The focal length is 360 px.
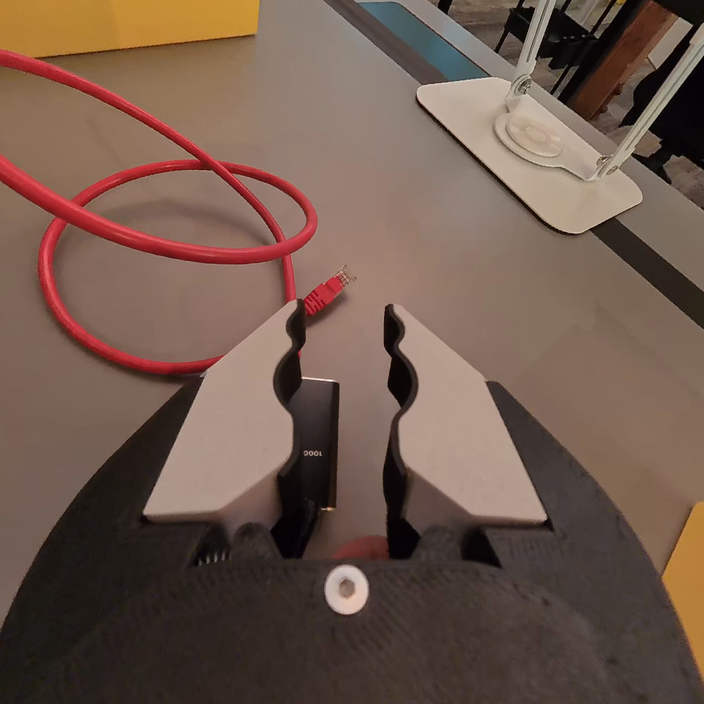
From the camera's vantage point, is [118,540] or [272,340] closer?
[118,540]

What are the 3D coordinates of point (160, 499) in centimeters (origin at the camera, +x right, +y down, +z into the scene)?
(-3.4, 2.6, 6.5)

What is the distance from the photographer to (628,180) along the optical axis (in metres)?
0.387

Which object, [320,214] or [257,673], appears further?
[320,214]

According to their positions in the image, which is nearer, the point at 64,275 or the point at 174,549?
the point at 174,549

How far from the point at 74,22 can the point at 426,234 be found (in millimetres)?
307

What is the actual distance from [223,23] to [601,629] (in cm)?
46.4

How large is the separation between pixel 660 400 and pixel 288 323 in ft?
0.887

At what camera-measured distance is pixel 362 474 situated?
0.594 ft

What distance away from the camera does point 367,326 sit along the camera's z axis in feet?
0.731

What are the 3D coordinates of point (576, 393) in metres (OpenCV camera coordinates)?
(0.145, 0.026, 0.237)

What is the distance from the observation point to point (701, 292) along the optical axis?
32.5 centimetres

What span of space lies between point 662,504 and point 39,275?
0.362m

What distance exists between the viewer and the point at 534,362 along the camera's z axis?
241 mm

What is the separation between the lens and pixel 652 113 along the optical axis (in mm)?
287

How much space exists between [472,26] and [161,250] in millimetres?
3364

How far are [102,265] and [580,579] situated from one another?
0.789 feet

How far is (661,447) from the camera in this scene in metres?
0.233

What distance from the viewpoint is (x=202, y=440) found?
0.249 feet

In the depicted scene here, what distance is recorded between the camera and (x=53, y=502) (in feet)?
0.477

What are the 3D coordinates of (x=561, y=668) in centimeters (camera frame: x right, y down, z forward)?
(2.5, 3.7, 4.5)

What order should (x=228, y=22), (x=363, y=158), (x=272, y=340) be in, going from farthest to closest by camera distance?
(x=228, y=22), (x=363, y=158), (x=272, y=340)

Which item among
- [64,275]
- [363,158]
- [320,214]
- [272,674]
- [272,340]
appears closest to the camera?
[272,674]
